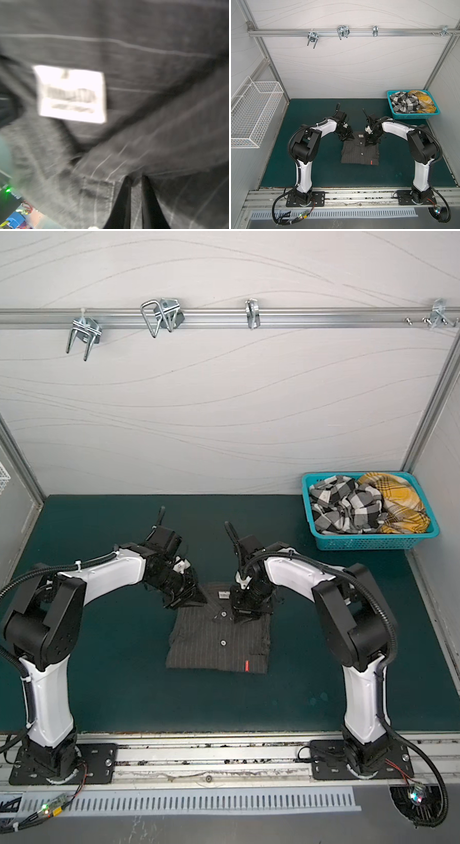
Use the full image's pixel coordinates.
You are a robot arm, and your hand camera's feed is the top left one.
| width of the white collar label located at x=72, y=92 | 3.4 cm |
